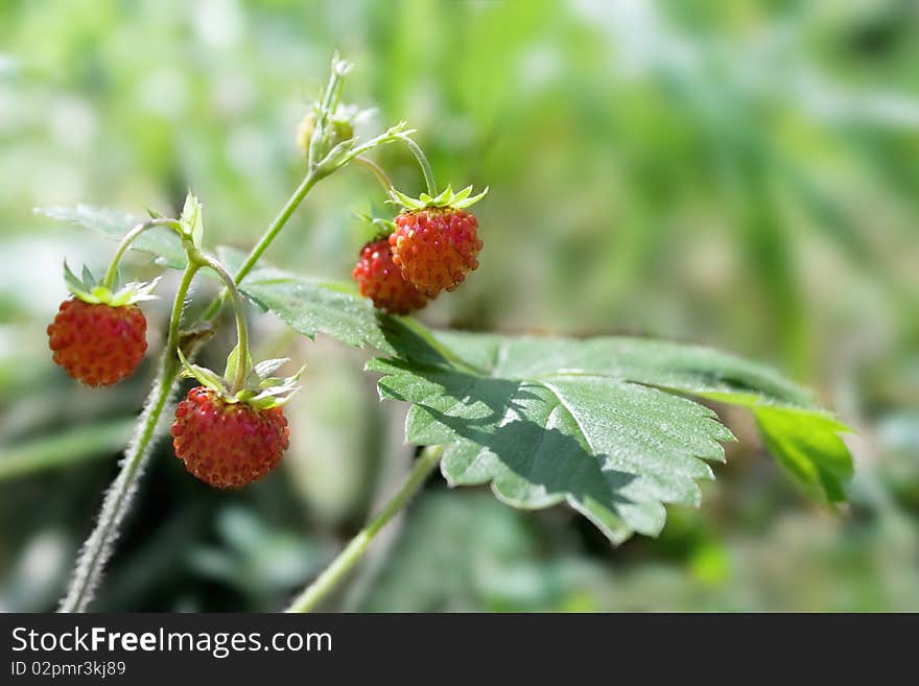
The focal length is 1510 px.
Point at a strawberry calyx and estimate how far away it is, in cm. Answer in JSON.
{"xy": [253, 383], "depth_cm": 15.0}
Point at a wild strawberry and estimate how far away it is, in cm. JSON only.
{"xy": [233, 423], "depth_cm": 14.6}
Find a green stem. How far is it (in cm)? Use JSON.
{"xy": [127, 468], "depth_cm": 15.0}
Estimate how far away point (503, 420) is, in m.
0.151
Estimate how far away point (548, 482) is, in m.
0.141
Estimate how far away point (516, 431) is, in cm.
14.9
